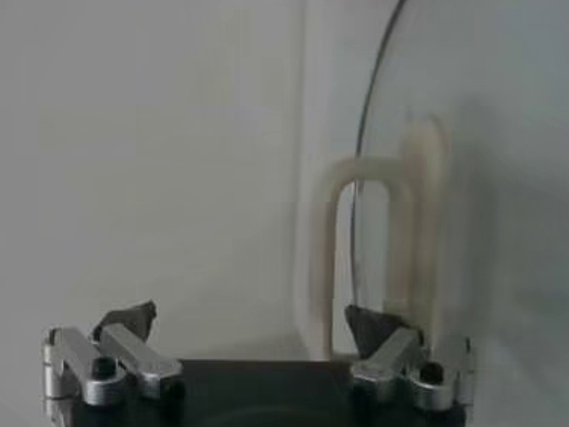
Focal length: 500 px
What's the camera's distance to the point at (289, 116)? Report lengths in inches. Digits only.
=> 20.3
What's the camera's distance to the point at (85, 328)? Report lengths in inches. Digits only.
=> 22.1
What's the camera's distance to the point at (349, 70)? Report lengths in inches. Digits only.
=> 14.1
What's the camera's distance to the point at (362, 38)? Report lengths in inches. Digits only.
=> 12.9
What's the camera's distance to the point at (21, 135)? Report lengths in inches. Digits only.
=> 19.0
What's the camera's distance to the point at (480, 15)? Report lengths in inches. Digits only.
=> 7.8
